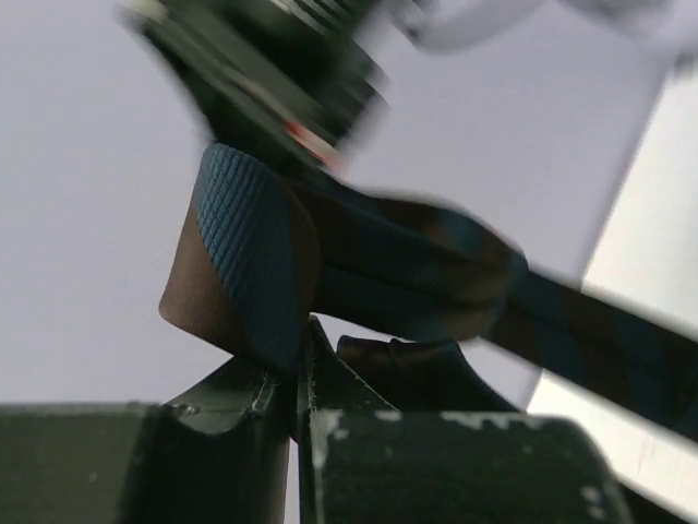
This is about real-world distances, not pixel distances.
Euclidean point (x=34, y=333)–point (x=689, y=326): 78.8 centimetres
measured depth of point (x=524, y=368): 75.5 centimetres
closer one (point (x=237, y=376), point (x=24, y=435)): Point (x=24, y=435)
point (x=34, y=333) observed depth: 57.5 centimetres
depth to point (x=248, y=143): 20.0 centimetres
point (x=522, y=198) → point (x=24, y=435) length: 75.6 centimetres
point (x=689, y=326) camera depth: 55.3 centimetres
